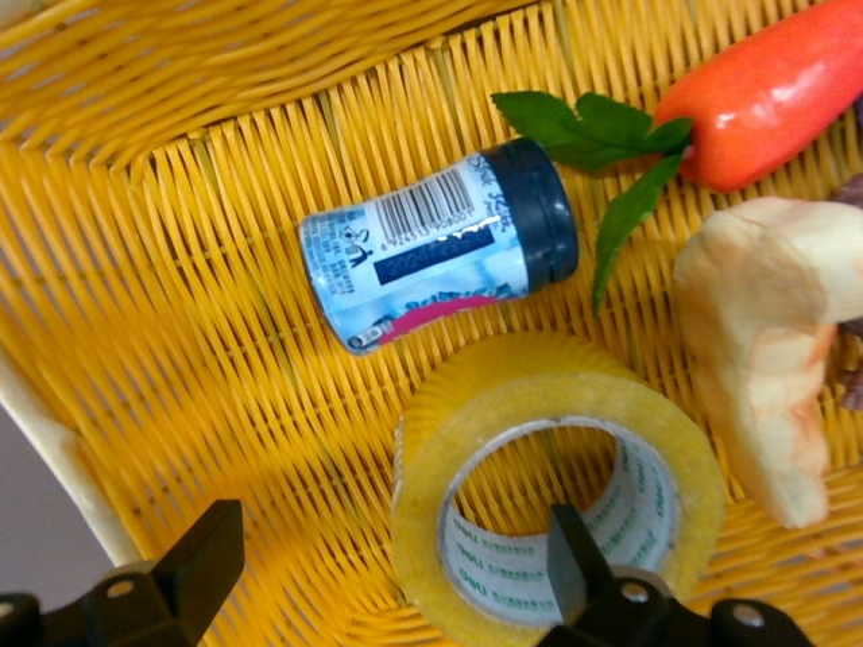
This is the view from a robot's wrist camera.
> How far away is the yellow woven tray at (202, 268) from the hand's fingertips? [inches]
About 4.5 in.
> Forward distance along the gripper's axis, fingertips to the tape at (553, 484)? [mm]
About 57 mm.
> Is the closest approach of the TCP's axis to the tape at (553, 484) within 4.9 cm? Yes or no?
No.
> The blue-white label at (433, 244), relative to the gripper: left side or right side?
Right.
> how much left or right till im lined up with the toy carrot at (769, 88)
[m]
Right by 0.109 m.
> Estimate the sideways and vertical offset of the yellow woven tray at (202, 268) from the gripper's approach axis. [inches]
Left by 2.9 in; up by 3.0 in.
